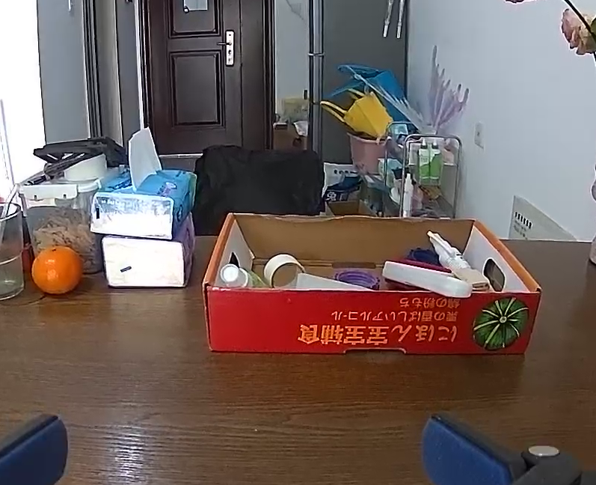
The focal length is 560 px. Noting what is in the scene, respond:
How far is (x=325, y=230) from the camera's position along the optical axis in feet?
2.366

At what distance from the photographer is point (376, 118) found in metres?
2.757

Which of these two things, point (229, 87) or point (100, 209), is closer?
point (100, 209)

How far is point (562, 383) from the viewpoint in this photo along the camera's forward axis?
48.6cm

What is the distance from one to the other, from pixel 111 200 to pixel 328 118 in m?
2.690

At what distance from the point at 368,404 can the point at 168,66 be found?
4.686m

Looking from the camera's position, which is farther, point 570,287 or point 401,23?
point 401,23

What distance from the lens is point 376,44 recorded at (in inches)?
121.83

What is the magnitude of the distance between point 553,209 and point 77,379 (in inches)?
55.36

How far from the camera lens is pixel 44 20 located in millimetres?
2601

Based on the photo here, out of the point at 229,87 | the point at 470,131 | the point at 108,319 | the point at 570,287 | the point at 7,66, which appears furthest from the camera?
the point at 229,87

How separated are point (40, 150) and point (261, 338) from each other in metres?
0.403

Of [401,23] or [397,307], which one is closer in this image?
[397,307]

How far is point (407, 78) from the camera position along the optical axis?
3.139 m

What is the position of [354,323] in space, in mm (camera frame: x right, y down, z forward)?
(53, 75, 517)

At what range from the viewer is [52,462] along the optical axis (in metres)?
0.114

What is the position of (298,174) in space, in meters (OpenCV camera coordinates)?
(0.004, -0.235, 1.915)

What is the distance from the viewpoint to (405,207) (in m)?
2.287

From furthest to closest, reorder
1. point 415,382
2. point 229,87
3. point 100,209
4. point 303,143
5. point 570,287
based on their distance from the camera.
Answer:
point 229,87, point 303,143, point 570,287, point 100,209, point 415,382

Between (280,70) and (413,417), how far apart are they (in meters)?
4.600

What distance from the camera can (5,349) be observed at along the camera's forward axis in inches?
20.22

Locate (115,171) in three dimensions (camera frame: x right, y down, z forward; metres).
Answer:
(-0.237, -0.095, 0.703)

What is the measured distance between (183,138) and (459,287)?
469.0 cm
